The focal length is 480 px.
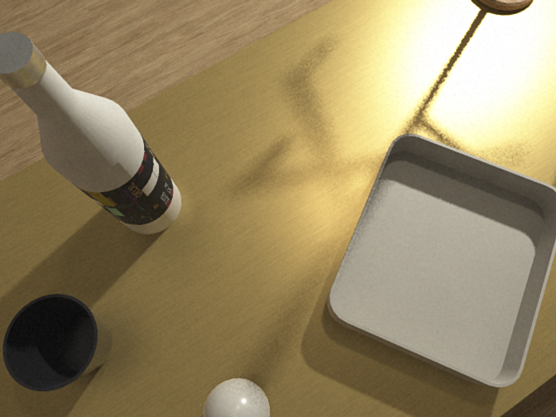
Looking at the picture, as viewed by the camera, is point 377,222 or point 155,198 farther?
point 377,222

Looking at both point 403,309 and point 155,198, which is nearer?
point 155,198

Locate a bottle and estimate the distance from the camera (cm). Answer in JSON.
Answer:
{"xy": [88, 139], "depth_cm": 37.2}

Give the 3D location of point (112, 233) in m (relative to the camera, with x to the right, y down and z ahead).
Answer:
(-0.197, 0.030, 0.575)

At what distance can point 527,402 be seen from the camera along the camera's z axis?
3.453 feet

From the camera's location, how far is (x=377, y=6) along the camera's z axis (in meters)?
0.662

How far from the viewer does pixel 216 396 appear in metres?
0.464

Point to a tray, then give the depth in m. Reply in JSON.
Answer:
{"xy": [450, 261], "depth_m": 0.548}

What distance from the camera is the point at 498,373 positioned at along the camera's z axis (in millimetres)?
510

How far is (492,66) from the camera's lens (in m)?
0.627

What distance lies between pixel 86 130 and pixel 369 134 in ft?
1.162

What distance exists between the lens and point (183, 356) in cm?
53.0

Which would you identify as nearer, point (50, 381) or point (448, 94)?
point (50, 381)

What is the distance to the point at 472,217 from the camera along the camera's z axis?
0.563 metres

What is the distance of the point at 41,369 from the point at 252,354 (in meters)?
0.216

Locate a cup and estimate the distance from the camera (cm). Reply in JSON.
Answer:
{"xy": [55, 342], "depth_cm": 53.2}

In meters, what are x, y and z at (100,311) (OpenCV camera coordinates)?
(-0.201, 0.117, 0.548)

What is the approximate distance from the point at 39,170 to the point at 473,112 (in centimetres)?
55.5

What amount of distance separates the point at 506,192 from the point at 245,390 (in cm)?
38.2

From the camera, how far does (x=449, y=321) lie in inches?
20.78
